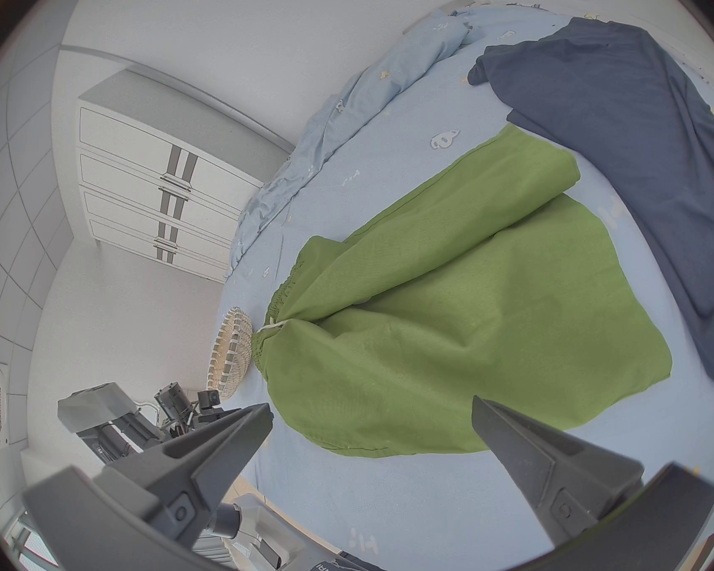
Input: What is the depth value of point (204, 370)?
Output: 249.1 centimetres
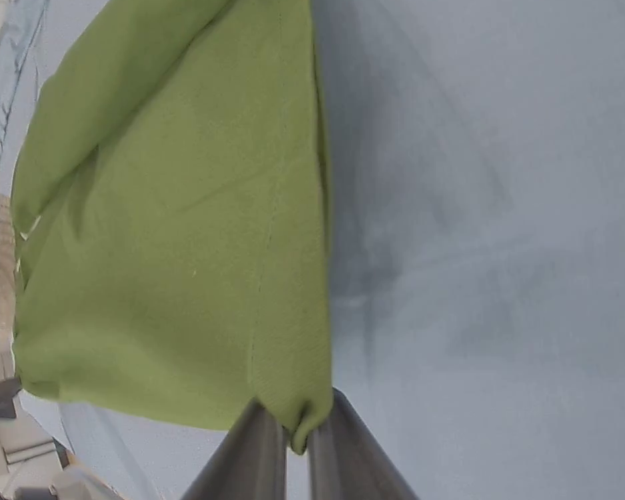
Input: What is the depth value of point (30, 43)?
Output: 58.9 centimetres
